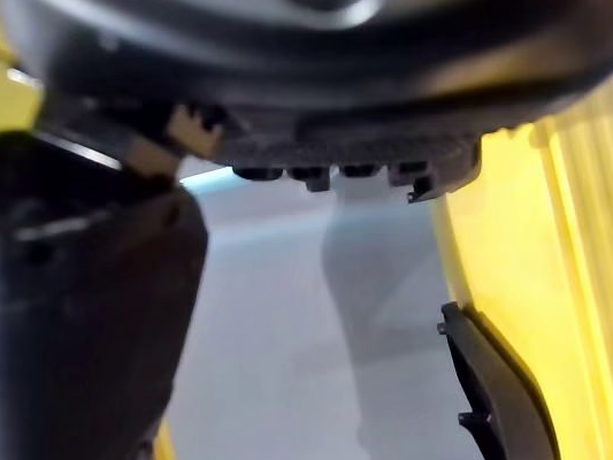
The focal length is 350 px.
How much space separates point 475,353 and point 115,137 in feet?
1.242

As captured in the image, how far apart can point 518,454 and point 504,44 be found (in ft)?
1.081

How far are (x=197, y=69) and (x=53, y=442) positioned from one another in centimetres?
5.2

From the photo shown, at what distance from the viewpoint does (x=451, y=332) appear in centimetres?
39.4

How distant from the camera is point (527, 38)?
0.045 meters

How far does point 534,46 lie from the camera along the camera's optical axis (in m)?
0.046

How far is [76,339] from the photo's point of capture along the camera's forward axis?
0.144 feet

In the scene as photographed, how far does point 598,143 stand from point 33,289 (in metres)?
0.248

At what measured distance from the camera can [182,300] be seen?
62 mm

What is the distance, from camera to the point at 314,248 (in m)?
0.731

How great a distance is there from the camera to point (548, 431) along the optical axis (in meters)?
0.266

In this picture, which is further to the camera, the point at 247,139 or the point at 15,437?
the point at 247,139

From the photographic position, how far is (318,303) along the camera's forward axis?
73.1 centimetres

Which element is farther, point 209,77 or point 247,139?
point 247,139

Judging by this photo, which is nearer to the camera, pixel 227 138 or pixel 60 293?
pixel 60 293

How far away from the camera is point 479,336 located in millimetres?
368

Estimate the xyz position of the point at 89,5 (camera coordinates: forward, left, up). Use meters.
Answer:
(0.035, 0.022, 0.023)

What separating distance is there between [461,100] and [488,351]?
348mm

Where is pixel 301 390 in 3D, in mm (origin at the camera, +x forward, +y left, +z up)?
(735, 11, -345)

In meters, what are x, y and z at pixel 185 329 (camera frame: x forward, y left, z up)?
(0.067, 0.024, -0.020)
